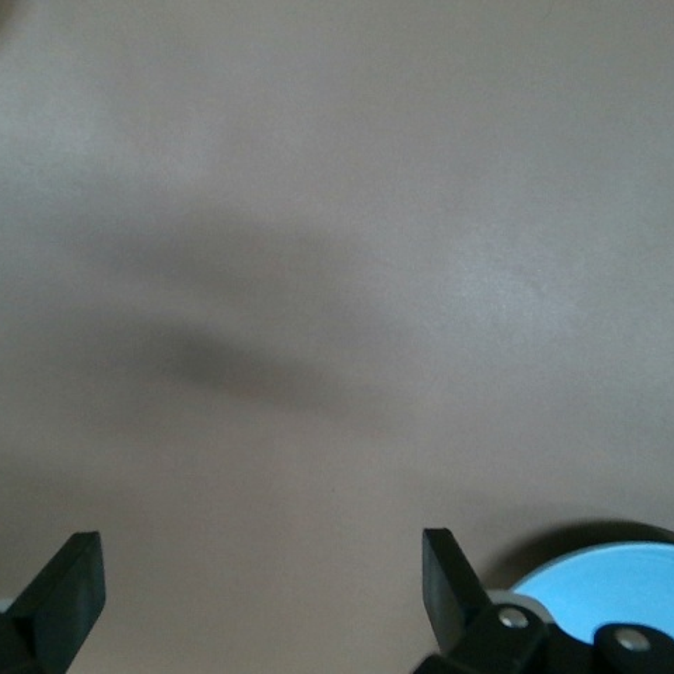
How far is it, along the gripper's heading, from the fingertips to the sky-blue plate at column 648, row 577?
=> 13.8 centimeters
How far must the end effector travel sideways and vertically to aim directly at the sky-blue plate at column 648, row 577?
=> 21.6 centimeters right / 9.6 centimeters down
